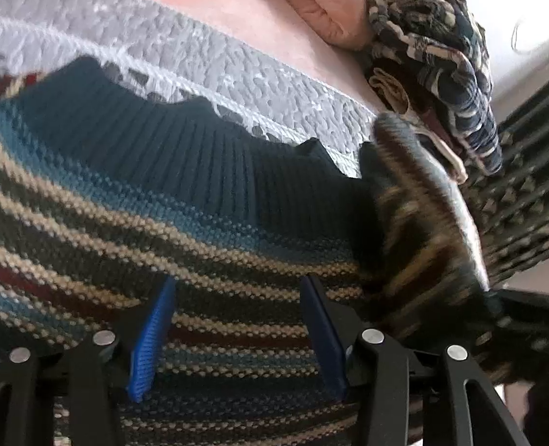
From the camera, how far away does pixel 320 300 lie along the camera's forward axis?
0.10 meters

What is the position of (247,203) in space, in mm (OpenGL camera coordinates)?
(-17, 12, -194)

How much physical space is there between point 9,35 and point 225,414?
13.01 inches

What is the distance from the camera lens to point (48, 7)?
0.18 metres

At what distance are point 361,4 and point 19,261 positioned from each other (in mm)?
689

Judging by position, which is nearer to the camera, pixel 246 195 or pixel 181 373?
pixel 181 373

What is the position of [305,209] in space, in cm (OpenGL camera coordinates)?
(2.3, 1.0, -22.1)

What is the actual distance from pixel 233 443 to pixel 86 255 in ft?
0.40

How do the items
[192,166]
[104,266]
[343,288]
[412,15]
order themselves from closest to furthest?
1. [104,266]
2. [192,166]
3. [343,288]
4. [412,15]

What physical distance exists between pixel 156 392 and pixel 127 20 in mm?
336

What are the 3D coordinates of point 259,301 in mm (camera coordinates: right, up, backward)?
(-8, -45, -168)

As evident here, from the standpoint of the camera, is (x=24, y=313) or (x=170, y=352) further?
(x=170, y=352)

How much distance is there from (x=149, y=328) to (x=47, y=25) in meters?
0.29

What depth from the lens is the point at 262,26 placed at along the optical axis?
429mm

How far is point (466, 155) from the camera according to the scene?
0.72 metres

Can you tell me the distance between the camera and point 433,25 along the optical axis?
1.428 ft

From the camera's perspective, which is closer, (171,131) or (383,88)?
(171,131)

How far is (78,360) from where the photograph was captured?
0.199ft

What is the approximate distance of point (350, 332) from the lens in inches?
3.36

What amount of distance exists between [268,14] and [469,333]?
586mm

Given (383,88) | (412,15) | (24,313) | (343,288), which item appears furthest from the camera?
(383,88)

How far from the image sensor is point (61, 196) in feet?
0.39

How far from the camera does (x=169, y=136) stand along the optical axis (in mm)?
182
